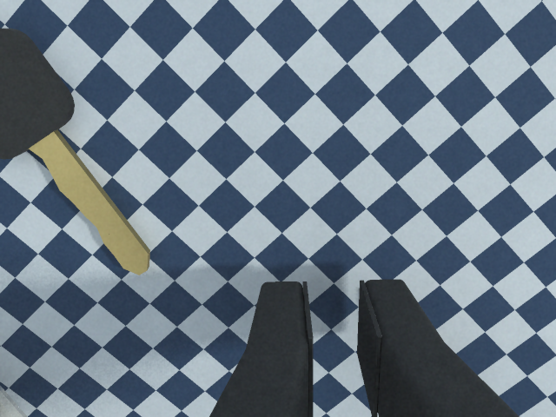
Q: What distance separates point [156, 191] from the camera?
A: 10.6 centimetres.
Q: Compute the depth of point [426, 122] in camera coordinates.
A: 10.1 centimetres.
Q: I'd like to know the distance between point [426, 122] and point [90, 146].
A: 6.6 centimetres.
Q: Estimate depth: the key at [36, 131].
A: 9.9 centimetres.
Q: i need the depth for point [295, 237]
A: 10.9 centimetres.
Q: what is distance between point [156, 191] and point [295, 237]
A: 3.0 centimetres.
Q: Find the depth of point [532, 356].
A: 11.9 centimetres.
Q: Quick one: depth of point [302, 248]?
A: 11.0 centimetres.
